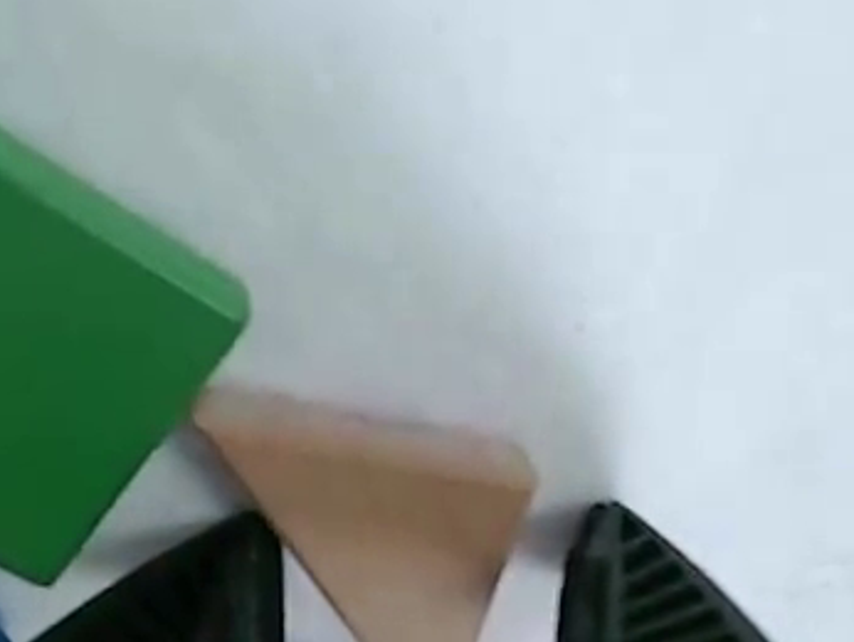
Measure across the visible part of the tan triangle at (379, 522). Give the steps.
True span: about 2.8 cm
Edges: (310, 575), (495, 435)
Apparent span = sqrt((495 - 310)^2 + (575 - 435)^2) = 232 px
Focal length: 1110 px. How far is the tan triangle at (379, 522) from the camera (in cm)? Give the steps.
Depth = focal length * true span / apparent span = 1110 * 2.8 / 232 = 13.4 cm
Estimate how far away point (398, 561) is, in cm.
13.2
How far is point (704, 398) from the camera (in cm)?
13.3
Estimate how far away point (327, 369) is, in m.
0.127
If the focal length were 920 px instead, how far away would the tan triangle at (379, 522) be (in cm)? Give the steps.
Depth = focal length * true span / apparent span = 920 * 2.8 / 232 = 11.1 cm
